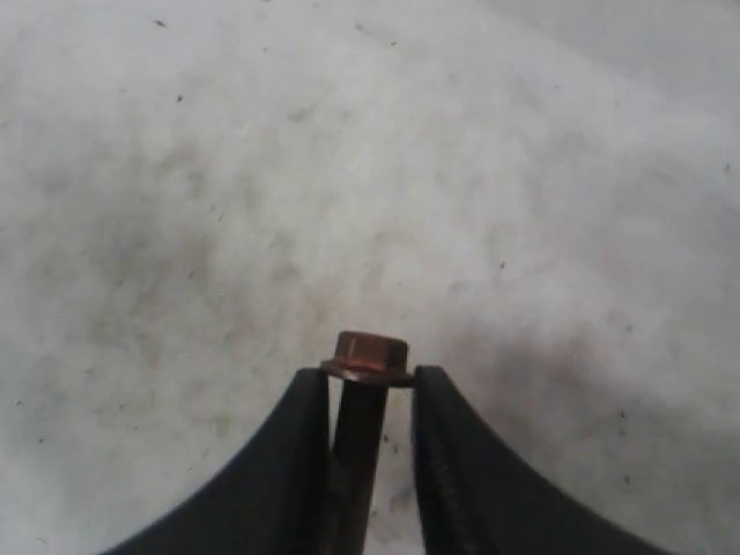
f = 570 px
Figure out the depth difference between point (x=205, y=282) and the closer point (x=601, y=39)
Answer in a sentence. From the viewpoint, point (x=205, y=282) is farther than point (x=601, y=39) by approximately 3.4 cm.
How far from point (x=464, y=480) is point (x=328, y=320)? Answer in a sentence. The distance from point (x=328, y=320) to point (x=464, y=480) is 10.9 cm.
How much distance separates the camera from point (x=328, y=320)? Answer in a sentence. The camera sees point (x=328, y=320) at a depth of 18.2 cm.
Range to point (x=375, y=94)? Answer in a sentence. Point (x=375, y=94) sits 18.5 cm from the camera.
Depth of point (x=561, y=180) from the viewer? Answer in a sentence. Point (x=561, y=180) sits 16.4 cm from the camera.
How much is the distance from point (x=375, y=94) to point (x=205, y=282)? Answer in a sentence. The distance separating point (x=375, y=94) and point (x=205, y=282) is roughly 8.6 cm.
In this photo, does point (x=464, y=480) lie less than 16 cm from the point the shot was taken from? yes
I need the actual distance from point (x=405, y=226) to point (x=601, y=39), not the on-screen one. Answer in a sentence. The vector from point (x=405, y=226) to point (x=601, y=39) has a length of 7.8 cm.
